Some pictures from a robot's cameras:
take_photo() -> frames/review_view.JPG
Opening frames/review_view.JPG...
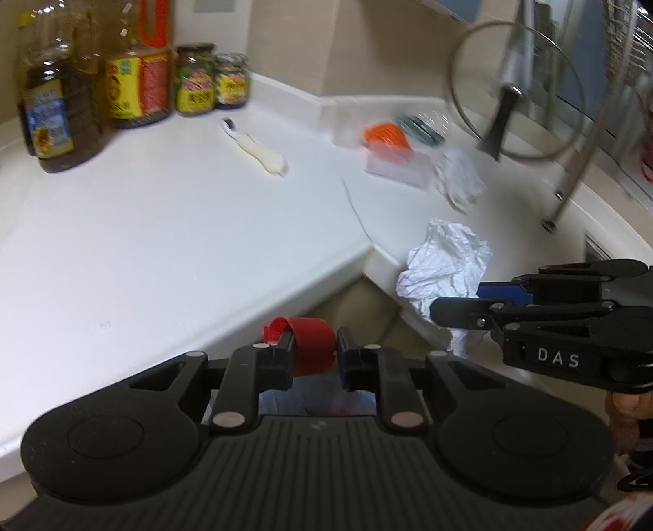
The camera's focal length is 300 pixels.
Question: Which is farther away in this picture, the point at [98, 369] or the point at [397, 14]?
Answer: the point at [397, 14]

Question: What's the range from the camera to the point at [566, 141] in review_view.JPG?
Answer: 19.4 inches

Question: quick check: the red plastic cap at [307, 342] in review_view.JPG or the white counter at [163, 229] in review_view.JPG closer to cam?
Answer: the red plastic cap

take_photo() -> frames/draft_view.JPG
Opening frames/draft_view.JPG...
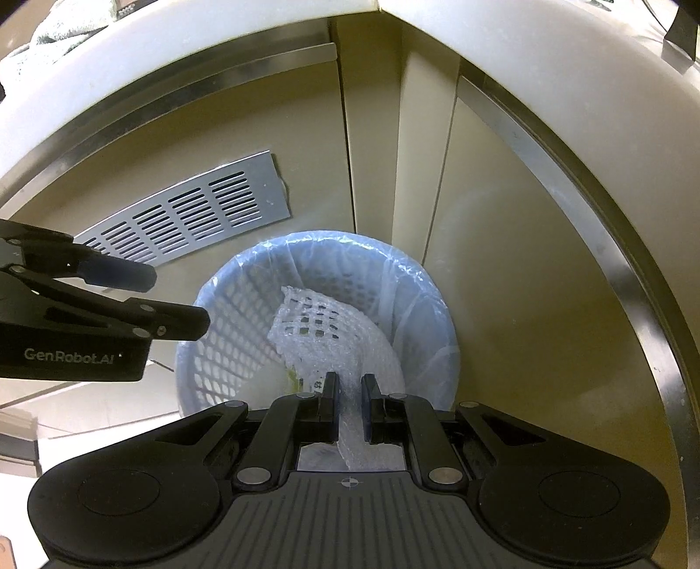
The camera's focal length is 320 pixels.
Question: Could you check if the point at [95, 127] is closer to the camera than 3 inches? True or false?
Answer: false

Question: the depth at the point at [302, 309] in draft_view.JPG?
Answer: 6.3 inches

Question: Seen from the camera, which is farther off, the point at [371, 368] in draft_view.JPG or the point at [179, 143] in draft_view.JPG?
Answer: the point at [179, 143] in draft_view.JPG

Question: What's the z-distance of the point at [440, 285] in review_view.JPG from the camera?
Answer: 7.0 inches

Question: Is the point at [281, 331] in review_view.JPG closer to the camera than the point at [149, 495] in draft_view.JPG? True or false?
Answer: false

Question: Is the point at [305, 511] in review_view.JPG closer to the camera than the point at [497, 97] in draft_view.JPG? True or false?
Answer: true

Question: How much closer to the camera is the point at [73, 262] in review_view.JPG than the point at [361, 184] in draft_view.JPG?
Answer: 3.1 inches

